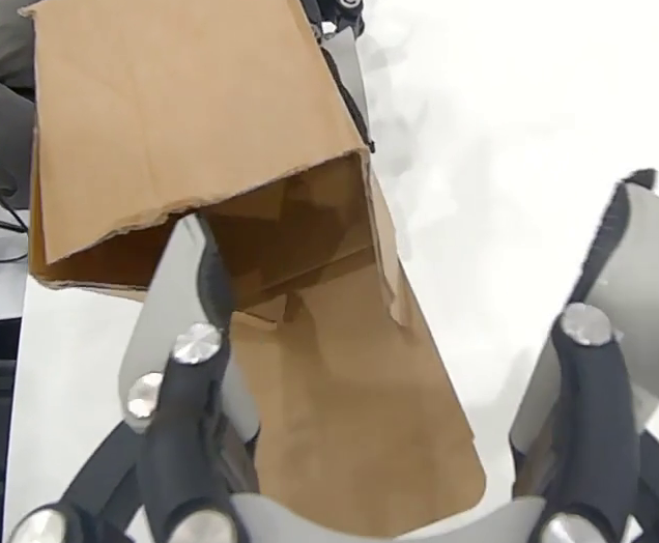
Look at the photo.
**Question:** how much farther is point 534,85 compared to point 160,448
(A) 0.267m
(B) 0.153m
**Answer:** A

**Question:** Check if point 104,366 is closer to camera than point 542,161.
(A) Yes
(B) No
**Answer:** B

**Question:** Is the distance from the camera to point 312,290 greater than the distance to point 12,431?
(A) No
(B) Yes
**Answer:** A

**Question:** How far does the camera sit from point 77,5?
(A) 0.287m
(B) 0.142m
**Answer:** B

